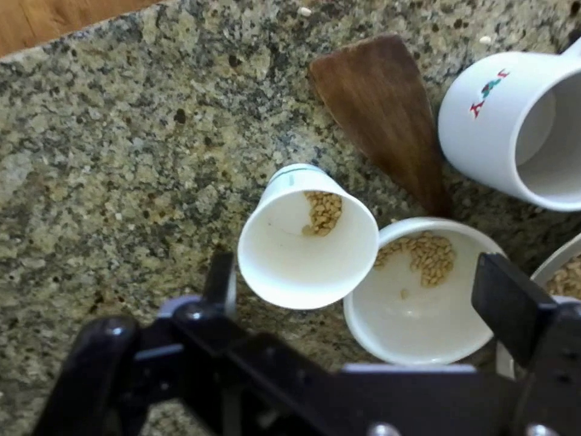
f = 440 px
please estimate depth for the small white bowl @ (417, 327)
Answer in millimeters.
About 413 millimeters.

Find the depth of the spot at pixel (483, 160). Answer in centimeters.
About 28.8 centimeters.

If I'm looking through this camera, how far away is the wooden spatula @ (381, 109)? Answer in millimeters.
About 354 millimeters.

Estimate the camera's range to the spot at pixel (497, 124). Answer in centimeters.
About 27.4 centimeters.

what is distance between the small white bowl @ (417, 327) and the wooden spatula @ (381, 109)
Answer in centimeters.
About 20.0 centimeters.

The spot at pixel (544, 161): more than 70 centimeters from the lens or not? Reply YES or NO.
NO.

